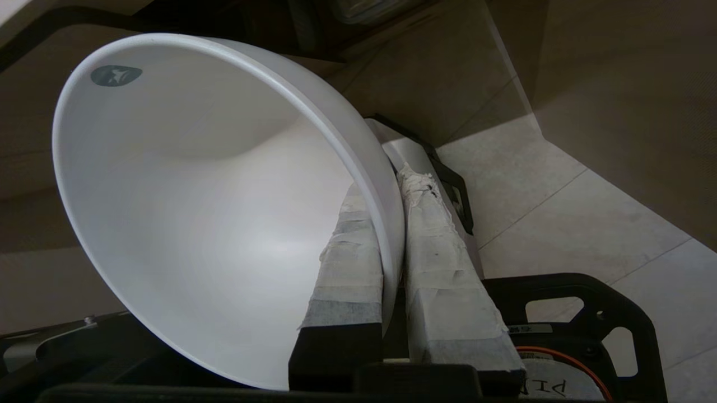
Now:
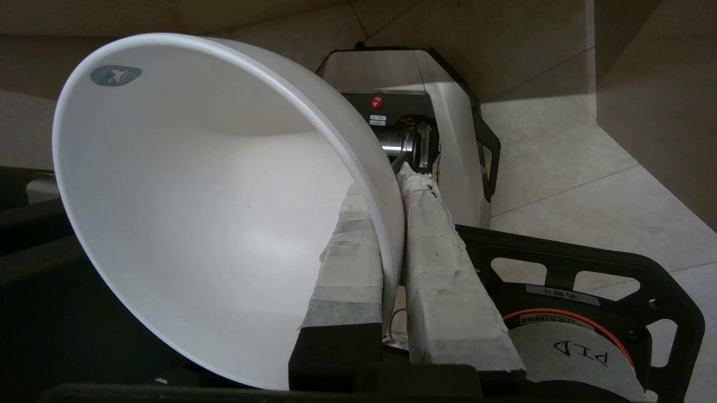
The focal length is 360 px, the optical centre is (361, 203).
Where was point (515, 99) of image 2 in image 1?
[465, 135]
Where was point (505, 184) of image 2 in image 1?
[483, 213]
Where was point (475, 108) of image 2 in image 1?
[431, 154]
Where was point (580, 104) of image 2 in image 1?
[524, 125]
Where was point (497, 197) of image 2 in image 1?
[479, 228]
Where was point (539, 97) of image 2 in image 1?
[486, 128]
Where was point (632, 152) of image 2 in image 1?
[577, 158]
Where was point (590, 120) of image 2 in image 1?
[538, 136]
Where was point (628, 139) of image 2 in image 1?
[570, 147]
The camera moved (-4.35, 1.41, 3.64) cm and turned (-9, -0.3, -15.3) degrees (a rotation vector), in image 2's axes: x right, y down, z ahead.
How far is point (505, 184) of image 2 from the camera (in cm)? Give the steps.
Same point in image 1: (483, 213)
Lens distortion: small
Corrected for the turn = (483, 213) rotated by (9, 0.3, 15.3) degrees = (486, 189)
Disparity in x = 486 − 505 = -19 px
Pixels from centre = 486 − 361 = 125 px
Depth = (focal length × move right − pixels from centre × move ahead) ÷ disparity = (360 × (-4.35) − 125 × 3.64) ÷ (-19) = (-1566 − 455) ÷ (-19) = -2021 ÷ (-19) = 106.4 cm
